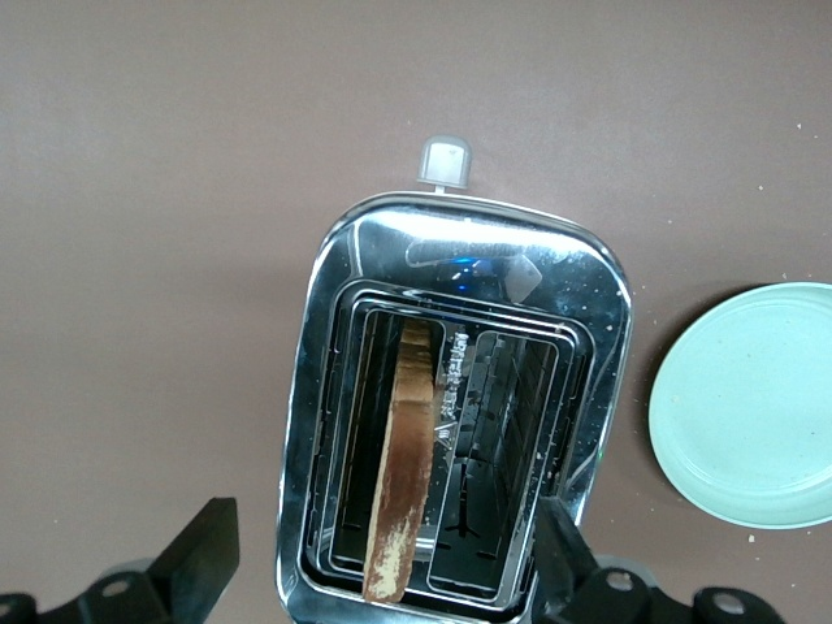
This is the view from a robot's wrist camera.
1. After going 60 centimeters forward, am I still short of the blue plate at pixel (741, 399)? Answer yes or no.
No.
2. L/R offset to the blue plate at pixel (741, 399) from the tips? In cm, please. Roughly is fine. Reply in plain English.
To line the gripper up with the blue plate at pixel (741, 399), it needs to move 27 centimeters to the right.
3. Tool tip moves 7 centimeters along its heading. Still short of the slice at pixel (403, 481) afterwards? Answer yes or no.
No.
